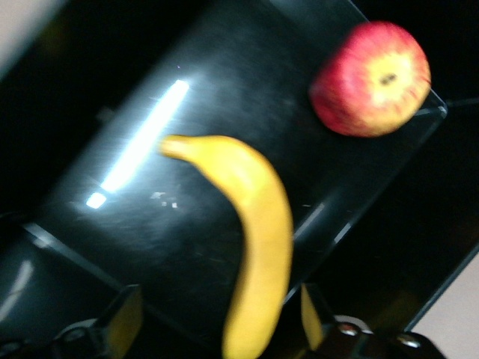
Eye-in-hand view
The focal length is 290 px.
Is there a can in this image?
no

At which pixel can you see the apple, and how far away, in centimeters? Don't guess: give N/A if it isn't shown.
<370, 78>, 17 centimeters

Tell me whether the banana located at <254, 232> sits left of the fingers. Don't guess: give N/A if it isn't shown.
no

